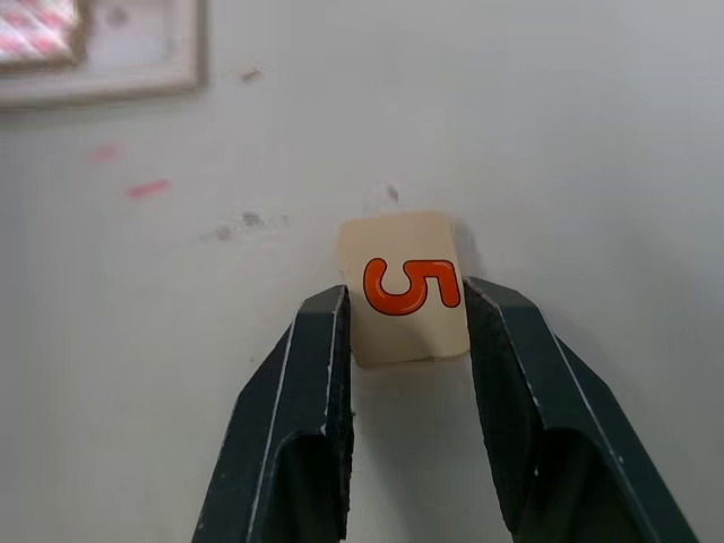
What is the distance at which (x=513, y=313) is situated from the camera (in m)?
0.08

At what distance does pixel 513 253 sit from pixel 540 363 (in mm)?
56

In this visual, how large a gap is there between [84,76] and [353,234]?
10.6cm

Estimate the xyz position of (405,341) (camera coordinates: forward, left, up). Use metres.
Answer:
(0.098, -0.010, -0.016)

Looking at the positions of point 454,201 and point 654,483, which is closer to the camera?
point 654,483

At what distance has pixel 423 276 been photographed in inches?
4.04

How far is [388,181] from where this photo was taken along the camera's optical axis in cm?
12.8

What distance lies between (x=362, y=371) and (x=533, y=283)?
0.164ft

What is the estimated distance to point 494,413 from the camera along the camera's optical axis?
77mm

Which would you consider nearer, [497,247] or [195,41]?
[497,247]

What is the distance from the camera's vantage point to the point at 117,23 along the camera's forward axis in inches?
5.88

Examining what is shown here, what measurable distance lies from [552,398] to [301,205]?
0.275ft

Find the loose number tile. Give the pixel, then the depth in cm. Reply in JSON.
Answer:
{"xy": [404, 287], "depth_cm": 10.2}

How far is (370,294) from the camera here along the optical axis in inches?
4.01

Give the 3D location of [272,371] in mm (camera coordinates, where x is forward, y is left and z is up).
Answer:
(68, 14, -16)

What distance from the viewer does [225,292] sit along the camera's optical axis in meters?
0.11

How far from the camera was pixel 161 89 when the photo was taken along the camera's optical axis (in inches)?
5.51

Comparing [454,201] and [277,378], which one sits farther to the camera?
[454,201]
